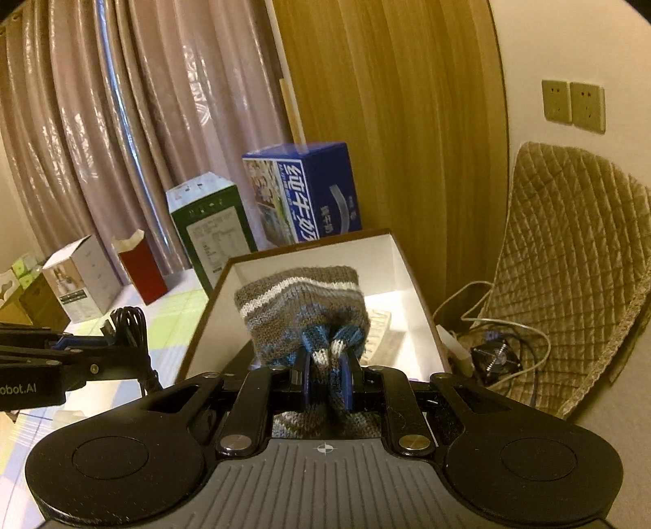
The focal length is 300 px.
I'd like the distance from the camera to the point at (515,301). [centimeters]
63.3 cm
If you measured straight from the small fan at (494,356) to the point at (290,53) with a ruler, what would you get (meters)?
0.811 m
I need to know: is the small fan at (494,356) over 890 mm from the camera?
no
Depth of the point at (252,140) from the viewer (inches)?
51.1 in
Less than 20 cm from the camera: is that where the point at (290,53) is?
no
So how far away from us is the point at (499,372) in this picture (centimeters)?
61.5 cm
